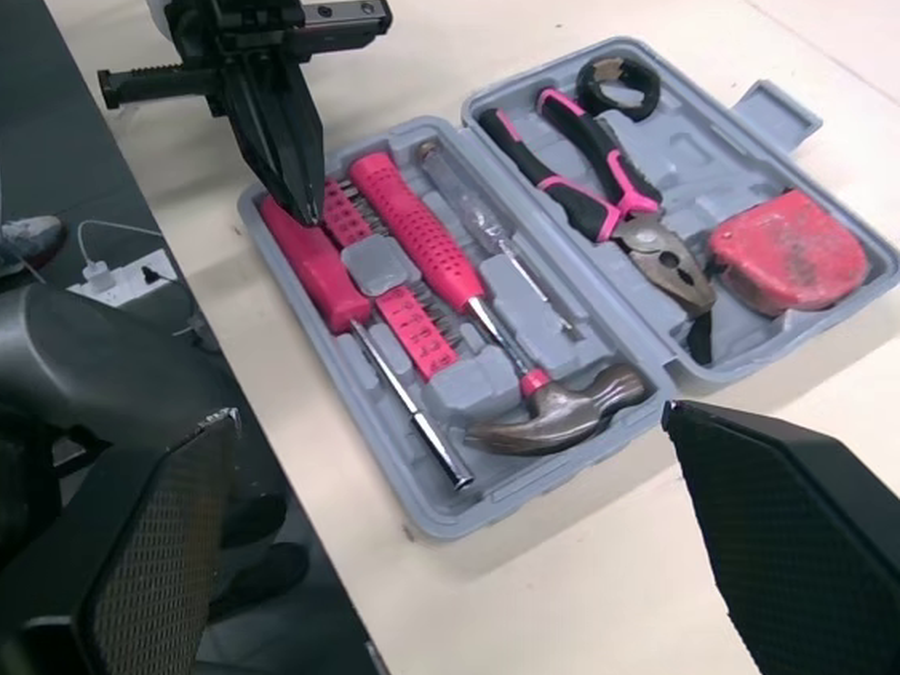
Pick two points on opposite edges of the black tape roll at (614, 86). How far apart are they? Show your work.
Real size: about 4.6 cm
Opposite edges: (577, 81), (659, 93)
Size in the image = sqrt((659 - 577)^2 + (93 - 81)^2) = 83 px
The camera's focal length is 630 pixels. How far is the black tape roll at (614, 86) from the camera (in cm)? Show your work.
Depth = focal length * real size / size in the image = 630 * 4.6 / 83 = 34.9 cm
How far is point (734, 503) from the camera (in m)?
0.084
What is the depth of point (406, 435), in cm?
26.4
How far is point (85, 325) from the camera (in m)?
0.391
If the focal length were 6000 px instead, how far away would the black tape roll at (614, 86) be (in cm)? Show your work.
Depth = focal length * real size / size in the image = 6000 * 4.6 / 83 = 332.5 cm
